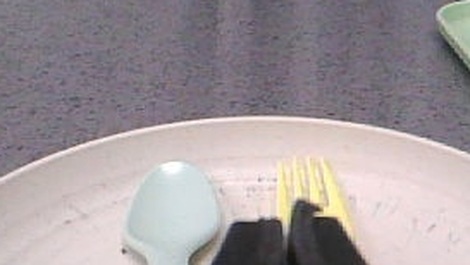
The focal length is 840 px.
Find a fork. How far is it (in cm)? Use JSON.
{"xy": [307, 178], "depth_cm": 31.0}
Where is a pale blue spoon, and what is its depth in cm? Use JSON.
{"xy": [173, 221], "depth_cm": 28.4}
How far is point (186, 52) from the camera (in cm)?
47.5
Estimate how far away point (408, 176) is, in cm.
30.2
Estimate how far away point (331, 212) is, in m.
0.29
